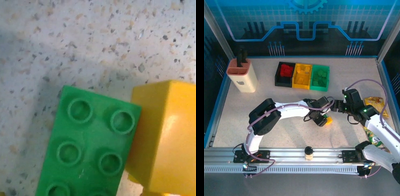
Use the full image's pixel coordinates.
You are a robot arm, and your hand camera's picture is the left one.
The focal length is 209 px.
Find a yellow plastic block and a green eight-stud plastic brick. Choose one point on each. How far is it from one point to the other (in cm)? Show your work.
Yellow plastic block: pixel (183, 139), depth ~ 7.2 cm
Green eight-stud plastic brick: pixel (84, 168), depth ~ 7.9 cm
Difference in the image plane ~ 3.6 cm
Depth difference = 7.9 - 7.2 = 0.7 cm
Straight-line distance = sqrt(difference in the image plane**2 + depth difference**2) = sqrt(3.6**2 + 0.7**2) = 3.7 cm
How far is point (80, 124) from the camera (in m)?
0.077
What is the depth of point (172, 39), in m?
0.096
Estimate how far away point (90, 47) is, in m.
0.094
